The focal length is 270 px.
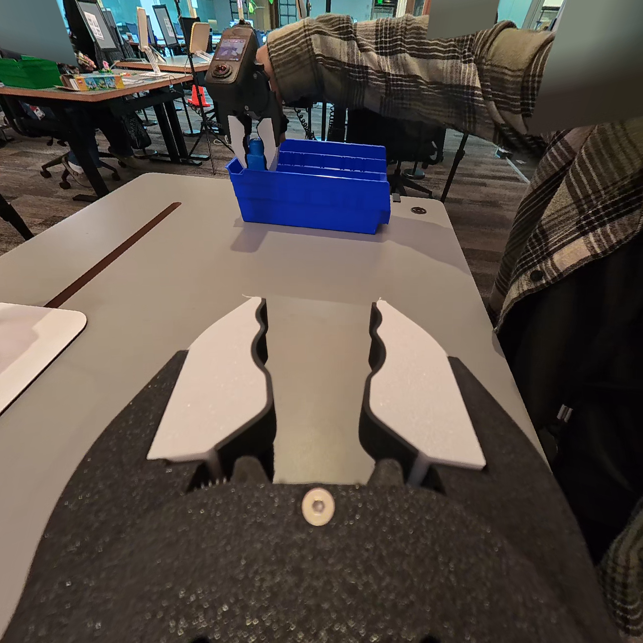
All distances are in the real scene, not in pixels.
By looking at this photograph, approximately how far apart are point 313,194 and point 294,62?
172 mm

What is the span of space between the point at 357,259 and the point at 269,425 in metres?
0.424

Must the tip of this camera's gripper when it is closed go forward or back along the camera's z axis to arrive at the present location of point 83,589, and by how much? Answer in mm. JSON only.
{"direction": "back", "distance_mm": 104}

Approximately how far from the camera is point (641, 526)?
0.683ft

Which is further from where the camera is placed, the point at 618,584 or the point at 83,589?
the point at 618,584

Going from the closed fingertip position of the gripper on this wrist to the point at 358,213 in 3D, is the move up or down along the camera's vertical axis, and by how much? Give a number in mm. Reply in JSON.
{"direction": "up", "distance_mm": 187}

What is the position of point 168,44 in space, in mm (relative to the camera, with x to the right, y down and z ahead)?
(-1706, -3082, 3003)

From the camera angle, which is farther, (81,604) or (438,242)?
(438,242)

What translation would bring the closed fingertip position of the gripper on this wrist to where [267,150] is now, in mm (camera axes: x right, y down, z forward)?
(-90, -280, 314)

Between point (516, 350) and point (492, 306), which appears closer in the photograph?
point (516, 350)

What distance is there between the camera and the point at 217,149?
326.8 centimetres

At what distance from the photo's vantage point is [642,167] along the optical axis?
23.7 centimetres

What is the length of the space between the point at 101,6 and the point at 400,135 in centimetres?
287.9

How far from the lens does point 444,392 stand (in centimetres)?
7.8

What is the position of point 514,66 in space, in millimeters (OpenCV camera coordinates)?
(243, -321, 340)

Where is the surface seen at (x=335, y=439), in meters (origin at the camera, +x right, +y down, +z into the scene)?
(0.013, 0.111, 0.255)

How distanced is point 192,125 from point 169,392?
490.3 cm

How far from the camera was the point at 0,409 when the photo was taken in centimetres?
25.8

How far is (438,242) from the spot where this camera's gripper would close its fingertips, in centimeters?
45.5

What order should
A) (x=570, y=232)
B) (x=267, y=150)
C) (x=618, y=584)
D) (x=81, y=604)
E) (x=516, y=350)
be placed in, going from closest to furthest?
(x=81, y=604) < (x=618, y=584) < (x=570, y=232) < (x=516, y=350) < (x=267, y=150)

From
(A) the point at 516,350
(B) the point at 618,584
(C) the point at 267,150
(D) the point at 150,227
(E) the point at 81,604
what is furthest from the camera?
(D) the point at 150,227

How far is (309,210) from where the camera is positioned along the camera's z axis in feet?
1.645

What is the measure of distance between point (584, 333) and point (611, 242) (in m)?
0.087

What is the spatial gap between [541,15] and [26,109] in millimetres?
5529

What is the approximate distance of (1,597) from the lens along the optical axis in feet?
0.580

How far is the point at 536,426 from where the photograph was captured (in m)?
0.305

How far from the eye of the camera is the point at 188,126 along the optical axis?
3.709 meters
